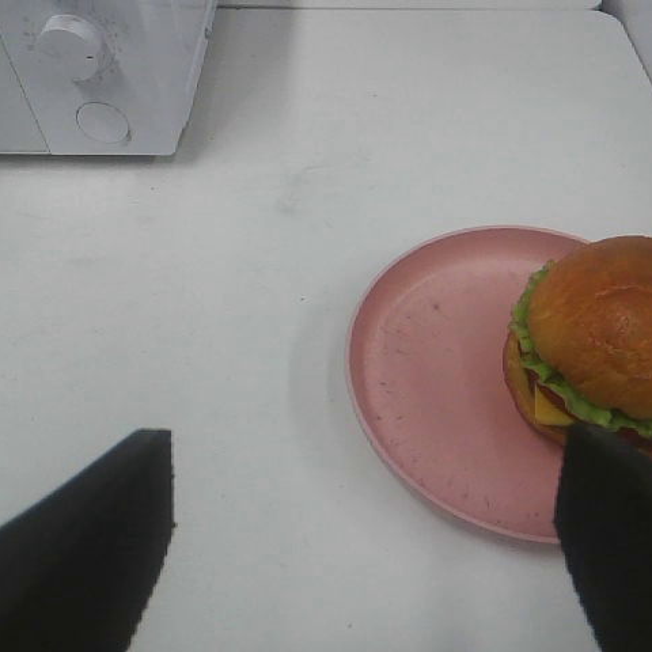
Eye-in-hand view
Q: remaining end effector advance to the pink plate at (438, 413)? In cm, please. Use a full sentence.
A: The gripper's remaining advance to be level with the pink plate at (438, 413) is 23.6 cm.
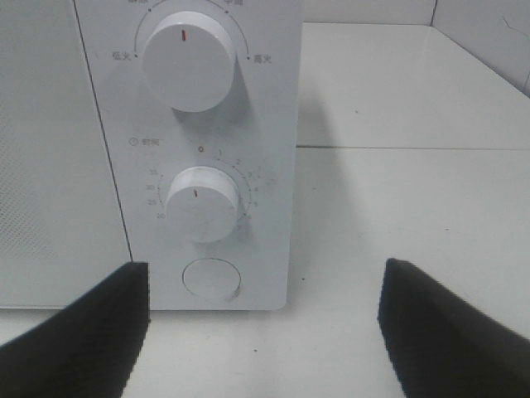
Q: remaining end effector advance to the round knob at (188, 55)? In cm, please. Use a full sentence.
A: The gripper's remaining advance to be level with the round knob at (188, 55) is 7.0 cm.
